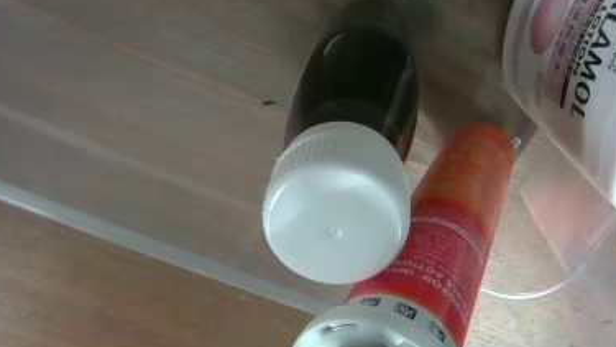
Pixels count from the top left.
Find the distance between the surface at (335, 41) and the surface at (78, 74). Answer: Roughly 12.5 cm.
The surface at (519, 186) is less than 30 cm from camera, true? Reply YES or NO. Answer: YES.
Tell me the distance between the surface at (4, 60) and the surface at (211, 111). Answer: Roughly 8.6 cm.
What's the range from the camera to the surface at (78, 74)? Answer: Roughly 22.0 cm.
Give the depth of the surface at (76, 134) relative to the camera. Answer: Roughly 23.1 cm.
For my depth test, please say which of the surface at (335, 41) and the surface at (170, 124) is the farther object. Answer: The surface at (170, 124).
